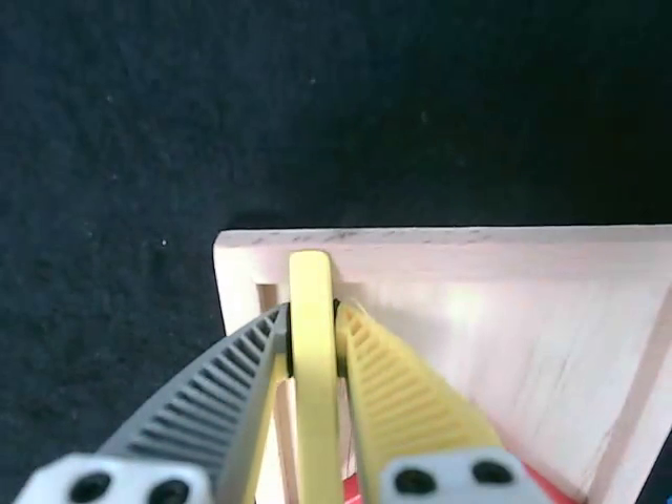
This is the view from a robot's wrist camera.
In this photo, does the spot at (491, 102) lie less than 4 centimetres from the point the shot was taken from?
nope

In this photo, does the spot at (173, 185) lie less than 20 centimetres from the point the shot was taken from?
yep

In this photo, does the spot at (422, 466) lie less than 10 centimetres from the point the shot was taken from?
yep

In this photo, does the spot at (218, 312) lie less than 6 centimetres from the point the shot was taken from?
nope

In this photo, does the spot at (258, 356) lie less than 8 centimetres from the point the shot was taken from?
nope

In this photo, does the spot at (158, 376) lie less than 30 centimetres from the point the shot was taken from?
yep

